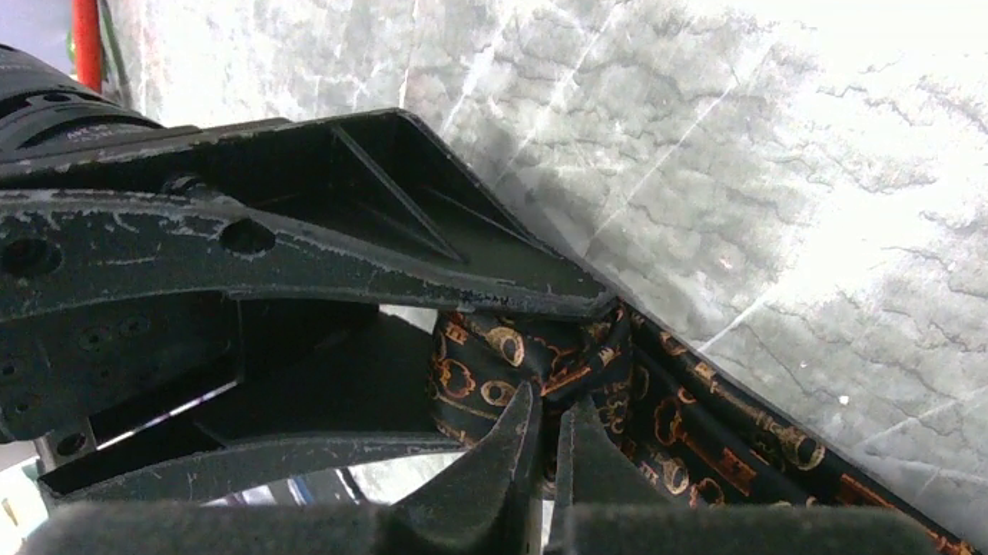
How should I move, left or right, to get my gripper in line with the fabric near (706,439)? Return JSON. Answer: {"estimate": "right"}
